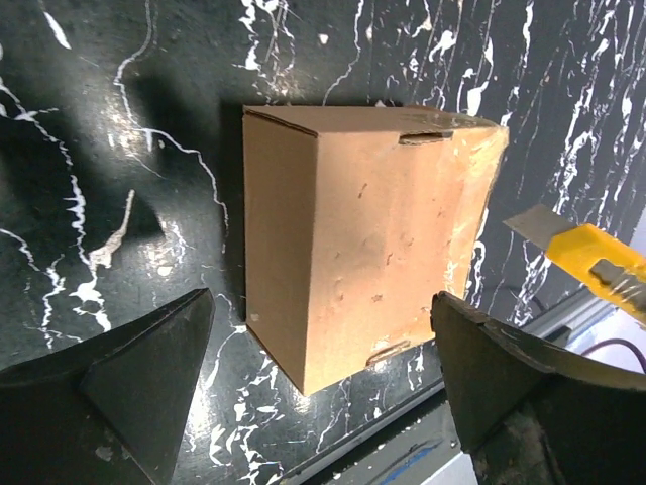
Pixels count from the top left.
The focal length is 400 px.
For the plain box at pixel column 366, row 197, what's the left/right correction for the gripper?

About 0.017 metres right, I think.

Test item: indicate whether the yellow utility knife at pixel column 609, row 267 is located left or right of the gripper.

Right!

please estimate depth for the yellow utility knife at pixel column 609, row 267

About 0.154 metres.

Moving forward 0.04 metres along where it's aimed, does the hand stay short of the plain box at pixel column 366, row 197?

no

